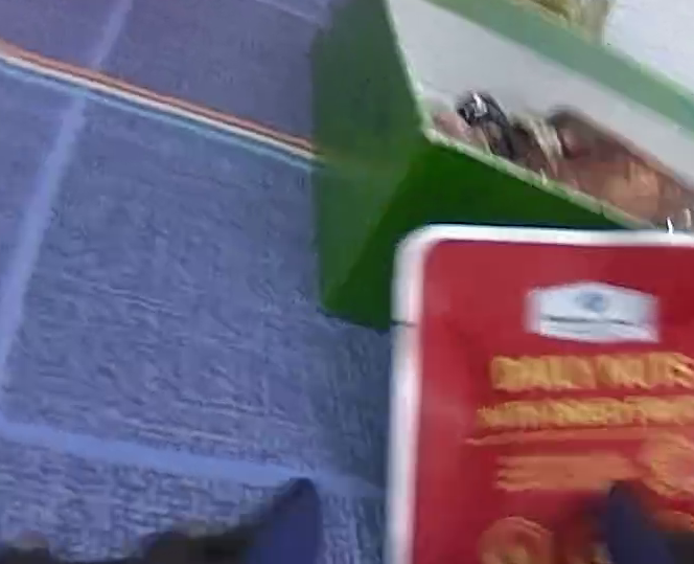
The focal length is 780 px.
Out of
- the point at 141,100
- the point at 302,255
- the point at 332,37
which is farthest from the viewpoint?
the point at 332,37

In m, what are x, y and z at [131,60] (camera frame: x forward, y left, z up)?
(0.305, 0.091, 0.090)

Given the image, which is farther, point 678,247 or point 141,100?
point 141,100

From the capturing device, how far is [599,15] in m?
0.56

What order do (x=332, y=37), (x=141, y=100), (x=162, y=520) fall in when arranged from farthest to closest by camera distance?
(x=332, y=37) → (x=141, y=100) → (x=162, y=520)

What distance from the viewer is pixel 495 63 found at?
0.40 m

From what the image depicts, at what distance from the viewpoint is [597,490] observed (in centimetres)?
16.0

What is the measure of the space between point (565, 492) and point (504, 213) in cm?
8.8

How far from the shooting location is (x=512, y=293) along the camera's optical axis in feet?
0.59

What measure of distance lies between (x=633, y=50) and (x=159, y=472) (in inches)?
27.36

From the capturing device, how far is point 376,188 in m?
0.23

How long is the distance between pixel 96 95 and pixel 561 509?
21.8 centimetres

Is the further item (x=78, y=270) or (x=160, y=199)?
(x=160, y=199)

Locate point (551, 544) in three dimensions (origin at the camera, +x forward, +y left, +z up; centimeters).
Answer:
(15.6, -4.2, -5.6)

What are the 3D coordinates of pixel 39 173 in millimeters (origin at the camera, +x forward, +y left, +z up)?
(231, 98, 34)

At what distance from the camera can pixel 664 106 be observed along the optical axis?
0.42 metres

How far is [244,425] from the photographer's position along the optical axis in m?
0.20

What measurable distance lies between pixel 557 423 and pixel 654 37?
66.2 centimetres

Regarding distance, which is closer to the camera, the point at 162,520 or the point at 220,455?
the point at 162,520

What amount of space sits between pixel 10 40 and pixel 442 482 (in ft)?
0.78

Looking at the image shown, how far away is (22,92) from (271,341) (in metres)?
0.13

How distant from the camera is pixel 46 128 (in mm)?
249

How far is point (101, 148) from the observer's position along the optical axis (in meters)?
0.26
